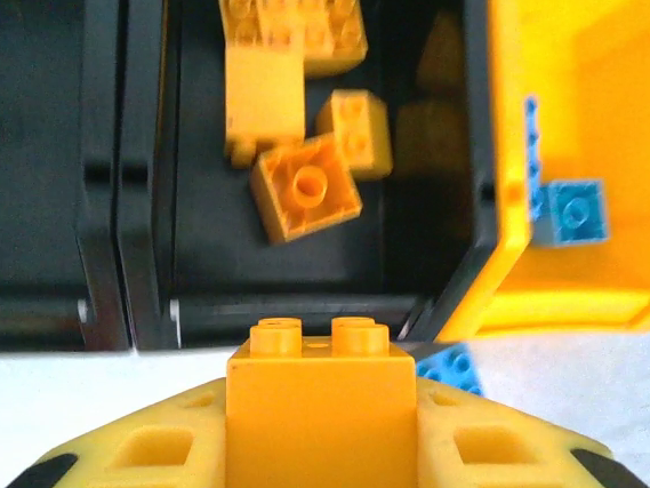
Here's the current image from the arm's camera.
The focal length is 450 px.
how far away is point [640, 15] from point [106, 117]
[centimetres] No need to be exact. About 25 cm
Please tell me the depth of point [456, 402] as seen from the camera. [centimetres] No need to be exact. About 8 cm
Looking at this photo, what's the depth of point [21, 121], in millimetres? About 185 mm
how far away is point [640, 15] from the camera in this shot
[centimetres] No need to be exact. About 22 cm
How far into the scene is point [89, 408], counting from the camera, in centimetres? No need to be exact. About 19 cm
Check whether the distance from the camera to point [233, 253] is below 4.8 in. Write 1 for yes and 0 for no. 0
